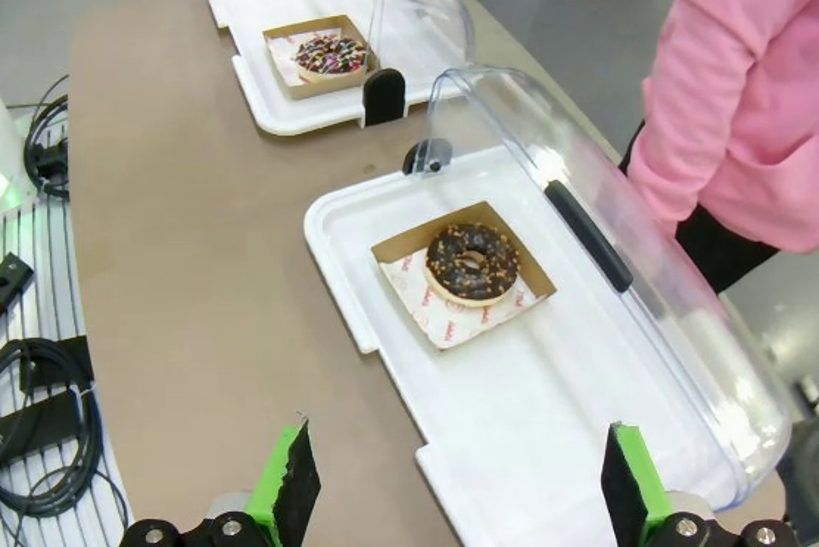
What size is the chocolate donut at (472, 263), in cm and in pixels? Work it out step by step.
Physical size ≈ 9.1 cm
Edges: (426, 265), (517, 265)
Size in the image = 517 − 426 = 91 px
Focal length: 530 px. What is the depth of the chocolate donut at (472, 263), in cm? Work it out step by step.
Distance = focal length × physical size ÷ size in the image = 530 × 9.1 ÷ 91 = 53.0 cm
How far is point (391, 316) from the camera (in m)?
0.508
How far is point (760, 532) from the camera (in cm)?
8.1
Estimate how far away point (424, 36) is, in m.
0.588
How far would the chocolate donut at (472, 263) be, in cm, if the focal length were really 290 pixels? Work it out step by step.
Distance = focal length × physical size ÷ size in the image = 290 × 9.1 ÷ 91 = 29.0 cm
